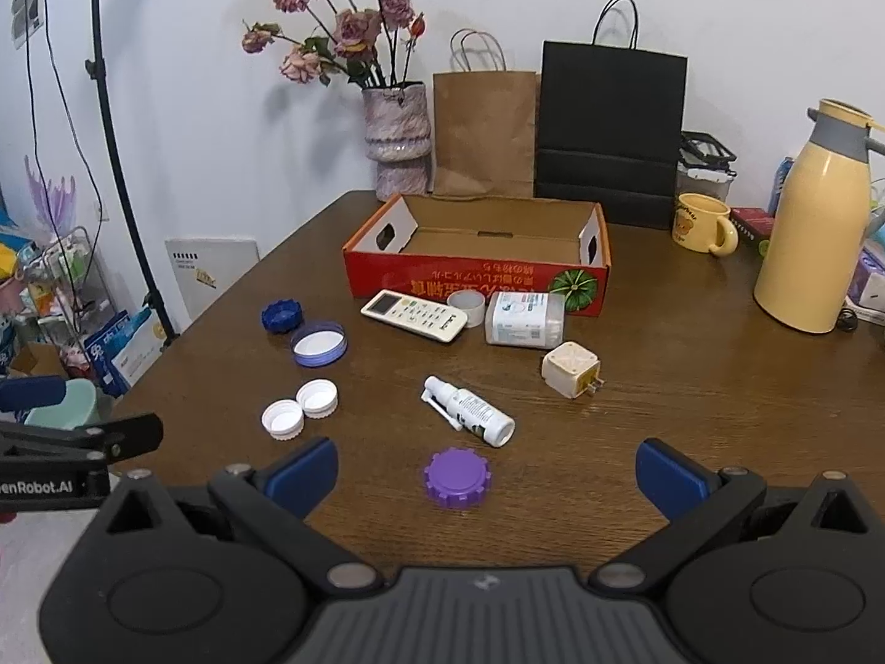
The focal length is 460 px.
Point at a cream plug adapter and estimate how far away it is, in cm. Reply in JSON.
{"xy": [570, 369], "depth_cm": 42.7}
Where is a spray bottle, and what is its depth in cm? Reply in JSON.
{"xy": [468, 411], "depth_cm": 39.3}
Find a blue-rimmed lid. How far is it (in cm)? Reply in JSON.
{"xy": [318, 343], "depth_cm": 50.2}
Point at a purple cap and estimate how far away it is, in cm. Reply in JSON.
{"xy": [457, 476], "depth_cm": 34.6}
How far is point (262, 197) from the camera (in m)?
1.062
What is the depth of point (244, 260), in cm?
118.3
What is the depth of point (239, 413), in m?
0.417
